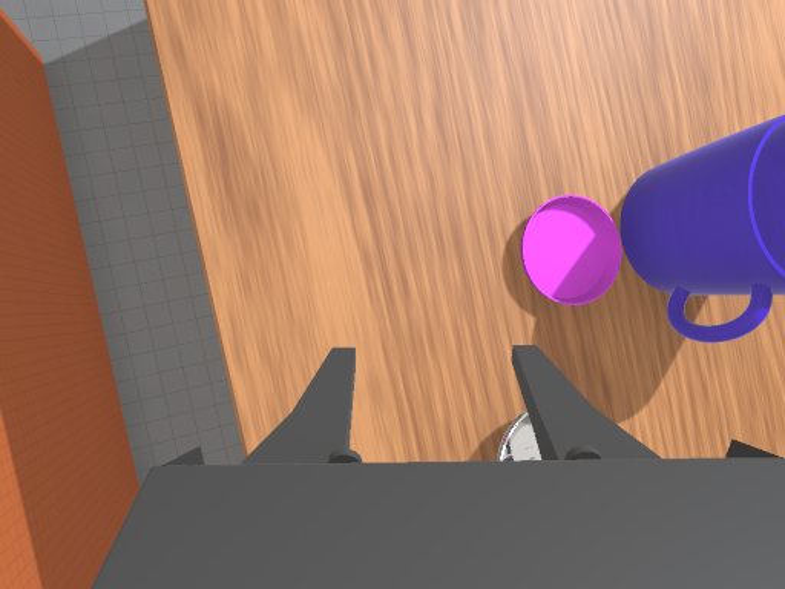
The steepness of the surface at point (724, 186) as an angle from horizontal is 90°.
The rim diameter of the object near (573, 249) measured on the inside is 0.07m.
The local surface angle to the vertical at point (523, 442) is 89°.
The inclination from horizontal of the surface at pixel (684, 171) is 88°.
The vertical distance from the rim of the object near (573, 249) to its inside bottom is 0.01m.
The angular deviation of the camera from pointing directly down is 14°.
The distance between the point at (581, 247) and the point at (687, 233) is 0.06m.
